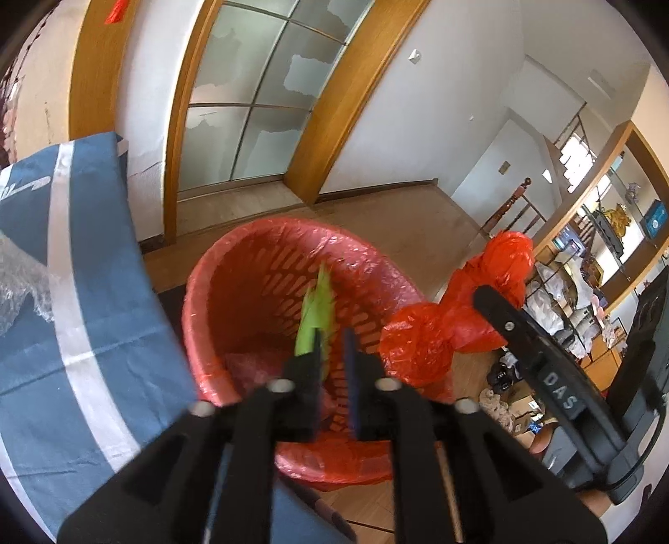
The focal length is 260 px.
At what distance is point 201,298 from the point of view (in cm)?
17.2

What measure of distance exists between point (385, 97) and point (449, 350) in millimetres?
1617

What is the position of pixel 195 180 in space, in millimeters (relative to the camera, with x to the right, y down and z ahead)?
(-763, -520, 1220)

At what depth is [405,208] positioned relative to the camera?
8.021ft

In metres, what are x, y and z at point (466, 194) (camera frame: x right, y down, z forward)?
(2.725, -1.591, 4.526)

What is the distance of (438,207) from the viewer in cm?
302.7

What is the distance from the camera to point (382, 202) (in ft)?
7.466

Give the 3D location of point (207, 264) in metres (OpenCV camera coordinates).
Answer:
(-0.102, -0.007, 0.193)

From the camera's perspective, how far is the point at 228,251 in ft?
0.704

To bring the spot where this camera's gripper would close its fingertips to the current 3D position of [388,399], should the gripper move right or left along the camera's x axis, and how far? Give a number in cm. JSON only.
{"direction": "right", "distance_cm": 1.8}

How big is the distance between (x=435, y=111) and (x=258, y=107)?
62.08 inches

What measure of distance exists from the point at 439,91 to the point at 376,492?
101.47 inches

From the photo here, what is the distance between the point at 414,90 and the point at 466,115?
146.0 centimetres

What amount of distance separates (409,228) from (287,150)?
1.258 metres

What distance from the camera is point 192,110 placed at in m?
0.871

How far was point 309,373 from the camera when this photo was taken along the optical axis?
0.088m

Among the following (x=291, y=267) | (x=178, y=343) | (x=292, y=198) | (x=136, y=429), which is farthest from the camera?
(x=292, y=198)

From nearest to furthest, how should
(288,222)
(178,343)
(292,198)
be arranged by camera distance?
1. (178,343)
2. (288,222)
3. (292,198)

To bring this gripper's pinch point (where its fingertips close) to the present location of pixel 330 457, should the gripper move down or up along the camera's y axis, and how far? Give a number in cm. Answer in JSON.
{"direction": "down", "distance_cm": 8.5}

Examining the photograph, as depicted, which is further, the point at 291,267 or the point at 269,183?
the point at 269,183

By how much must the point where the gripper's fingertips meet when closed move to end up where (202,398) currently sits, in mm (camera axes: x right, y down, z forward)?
(-84, 46, 5)

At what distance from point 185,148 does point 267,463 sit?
54.00 inches

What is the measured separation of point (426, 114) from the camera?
1761 millimetres

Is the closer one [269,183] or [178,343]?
[178,343]

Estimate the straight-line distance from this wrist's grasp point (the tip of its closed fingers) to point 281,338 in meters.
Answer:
0.288

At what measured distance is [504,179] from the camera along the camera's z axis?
4071mm

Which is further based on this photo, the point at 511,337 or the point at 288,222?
the point at 288,222
